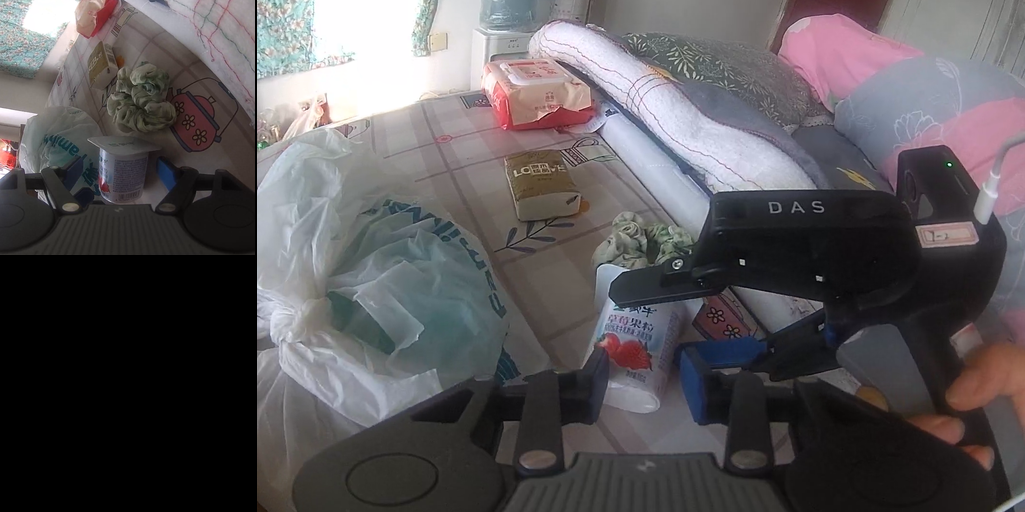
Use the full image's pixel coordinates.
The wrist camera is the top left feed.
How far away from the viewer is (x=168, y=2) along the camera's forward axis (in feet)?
0.44

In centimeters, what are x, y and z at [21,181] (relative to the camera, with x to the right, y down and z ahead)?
(-5.4, 2.9, 6.9)

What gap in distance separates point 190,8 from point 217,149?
0.376 feet

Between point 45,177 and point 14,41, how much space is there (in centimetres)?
194.5

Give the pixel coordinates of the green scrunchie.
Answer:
(138,101)

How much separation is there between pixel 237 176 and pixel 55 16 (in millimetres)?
1874

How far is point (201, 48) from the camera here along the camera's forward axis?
0.12 m

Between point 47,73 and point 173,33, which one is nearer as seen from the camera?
point 173,33

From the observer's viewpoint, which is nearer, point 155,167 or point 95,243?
point 95,243

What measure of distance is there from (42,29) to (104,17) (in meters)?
1.58

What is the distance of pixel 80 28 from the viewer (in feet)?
1.00

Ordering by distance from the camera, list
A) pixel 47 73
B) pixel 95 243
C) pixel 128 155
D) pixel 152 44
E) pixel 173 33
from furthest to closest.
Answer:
1. pixel 47 73
2. pixel 152 44
3. pixel 173 33
4. pixel 128 155
5. pixel 95 243

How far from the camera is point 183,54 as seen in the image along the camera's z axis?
16.0 cm

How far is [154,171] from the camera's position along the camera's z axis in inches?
6.77

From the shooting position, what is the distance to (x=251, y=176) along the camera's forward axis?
0.10m

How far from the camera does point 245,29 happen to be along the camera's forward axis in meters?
0.06

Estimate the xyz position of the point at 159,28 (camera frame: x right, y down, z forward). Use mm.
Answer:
(45, -132, 188)

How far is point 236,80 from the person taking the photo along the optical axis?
0.09m
